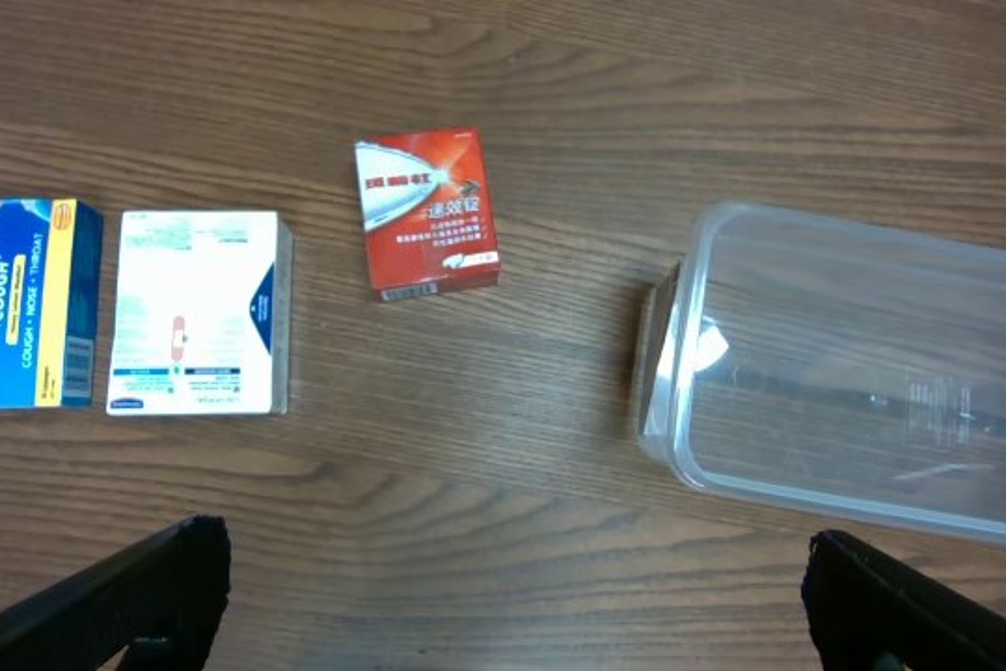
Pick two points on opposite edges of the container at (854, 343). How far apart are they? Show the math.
Actual size ~ 13.7 cm
Edge pixels: (862, 518), (909, 233)
Size in pixels = sqrt((909 - 862)**2 + (518 - 233)**2) = 289 px
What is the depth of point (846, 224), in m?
0.279
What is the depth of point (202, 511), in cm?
32.9
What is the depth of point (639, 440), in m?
0.352
